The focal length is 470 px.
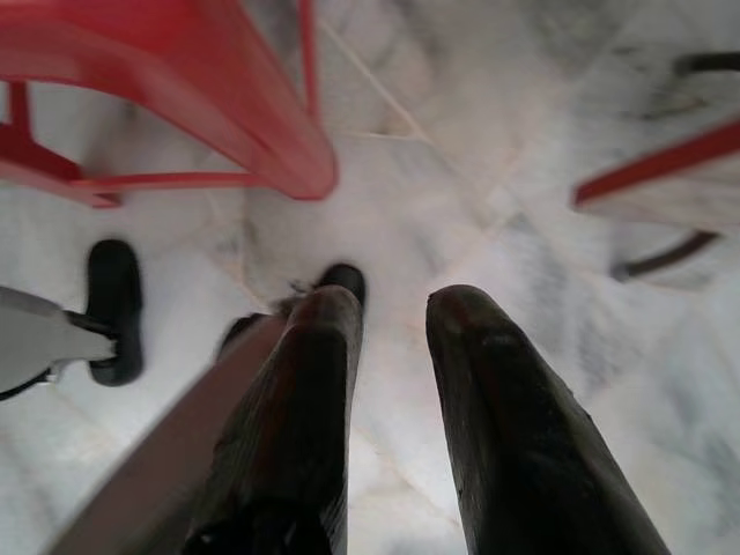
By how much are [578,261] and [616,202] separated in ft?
1.132

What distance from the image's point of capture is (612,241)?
630 mm

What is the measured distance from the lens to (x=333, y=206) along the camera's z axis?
62.1 cm

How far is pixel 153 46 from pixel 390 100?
43.9cm

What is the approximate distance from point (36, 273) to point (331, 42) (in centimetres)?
50.7

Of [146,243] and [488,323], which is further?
[146,243]

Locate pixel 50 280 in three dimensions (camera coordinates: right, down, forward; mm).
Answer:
(-439, 7, 633)

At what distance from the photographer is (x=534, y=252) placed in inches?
24.74

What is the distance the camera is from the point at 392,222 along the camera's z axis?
2.044 ft

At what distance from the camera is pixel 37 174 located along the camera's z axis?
47.5cm

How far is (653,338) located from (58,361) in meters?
0.739

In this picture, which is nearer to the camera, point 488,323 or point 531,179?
point 488,323

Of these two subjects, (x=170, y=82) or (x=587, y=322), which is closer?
(x=170, y=82)

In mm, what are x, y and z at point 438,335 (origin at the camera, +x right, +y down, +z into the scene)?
(13, 12, 89)

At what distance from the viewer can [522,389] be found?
6.2 centimetres

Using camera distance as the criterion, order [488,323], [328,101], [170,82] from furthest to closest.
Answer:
1. [328,101]
2. [170,82]
3. [488,323]

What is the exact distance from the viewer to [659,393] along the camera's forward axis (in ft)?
2.132

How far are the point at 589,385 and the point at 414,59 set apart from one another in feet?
1.655

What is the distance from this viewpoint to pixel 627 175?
0.927 ft

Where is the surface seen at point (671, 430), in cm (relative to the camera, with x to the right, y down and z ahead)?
(42.9, 22.1, 65.6)

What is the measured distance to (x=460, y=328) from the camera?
3.03 inches

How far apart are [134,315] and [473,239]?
1.538ft

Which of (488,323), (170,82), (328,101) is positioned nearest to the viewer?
(488,323)
